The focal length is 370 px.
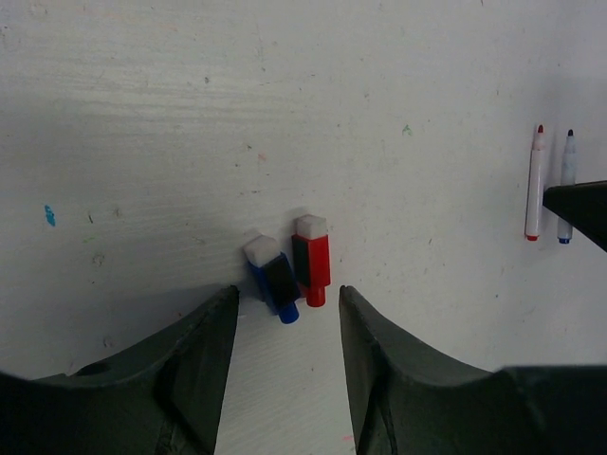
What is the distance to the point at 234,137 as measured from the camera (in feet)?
0.452

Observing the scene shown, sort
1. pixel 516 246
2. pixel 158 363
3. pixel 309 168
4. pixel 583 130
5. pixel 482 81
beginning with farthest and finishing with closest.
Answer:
pixel 583 130 → pixel 516 246 → pixel 482 81 → pixel 309 168 → pixel 158 363

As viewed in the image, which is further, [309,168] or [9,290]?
[309,168]

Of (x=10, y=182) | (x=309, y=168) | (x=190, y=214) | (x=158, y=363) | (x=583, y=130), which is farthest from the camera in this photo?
(x=583, y=130)

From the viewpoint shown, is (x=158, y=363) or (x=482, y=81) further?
(x=482, y=81)

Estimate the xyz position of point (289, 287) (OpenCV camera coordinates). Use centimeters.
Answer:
(-0.8, 2.4, 15.4)

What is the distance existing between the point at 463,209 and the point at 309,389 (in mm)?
142

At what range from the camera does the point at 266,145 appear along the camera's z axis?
0.479 feet

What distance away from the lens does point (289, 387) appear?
0.180 m

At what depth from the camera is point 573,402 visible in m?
0.032

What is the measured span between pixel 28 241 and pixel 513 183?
0.912ft

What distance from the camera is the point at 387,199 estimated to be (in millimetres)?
191

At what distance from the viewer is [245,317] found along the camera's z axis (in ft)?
0.515

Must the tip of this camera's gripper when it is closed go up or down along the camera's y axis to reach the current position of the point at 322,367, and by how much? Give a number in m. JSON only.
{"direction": "down", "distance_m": 0.046}

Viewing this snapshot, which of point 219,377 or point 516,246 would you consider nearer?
point 219,377

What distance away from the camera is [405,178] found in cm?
19.6

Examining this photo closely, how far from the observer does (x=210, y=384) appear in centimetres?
10.5

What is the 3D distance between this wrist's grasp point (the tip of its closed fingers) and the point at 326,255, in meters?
0.024

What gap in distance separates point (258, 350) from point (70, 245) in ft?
0.286

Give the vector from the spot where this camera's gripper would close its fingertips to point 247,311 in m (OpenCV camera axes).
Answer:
(-0.018, 0.010, 0.009)

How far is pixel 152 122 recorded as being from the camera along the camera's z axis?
121 millimetres

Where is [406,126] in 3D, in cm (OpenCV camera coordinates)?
(4.9, -5.3, 18.8)

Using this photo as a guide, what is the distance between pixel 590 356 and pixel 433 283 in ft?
1.241

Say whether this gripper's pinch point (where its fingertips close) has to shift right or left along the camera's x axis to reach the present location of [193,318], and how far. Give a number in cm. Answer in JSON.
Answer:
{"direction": "left", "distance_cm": 2.6}

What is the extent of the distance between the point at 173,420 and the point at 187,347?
16mm

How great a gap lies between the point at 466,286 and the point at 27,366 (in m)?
0.241

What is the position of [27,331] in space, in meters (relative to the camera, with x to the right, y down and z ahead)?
(-0.087, 0.031, 0.113)
